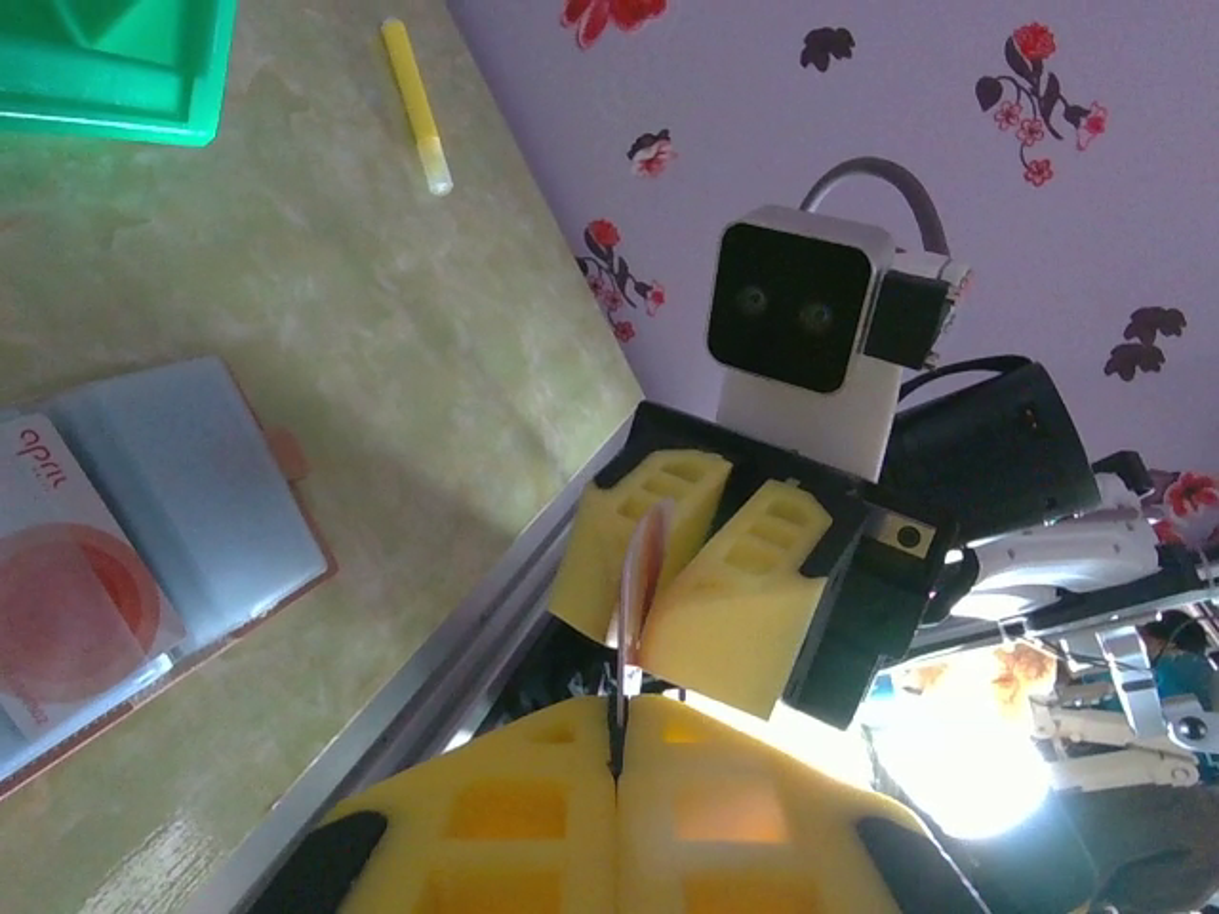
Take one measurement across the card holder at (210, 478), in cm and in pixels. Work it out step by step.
True size ≈ 9.7 cm
Edge pixels: (26, 409), (167, 683)
Size in the image = sqrt((167 - 26)^2 + (683 - 409)^2) = 308 px
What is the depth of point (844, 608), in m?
0.206
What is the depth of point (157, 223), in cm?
31.0
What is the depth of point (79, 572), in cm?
22.8
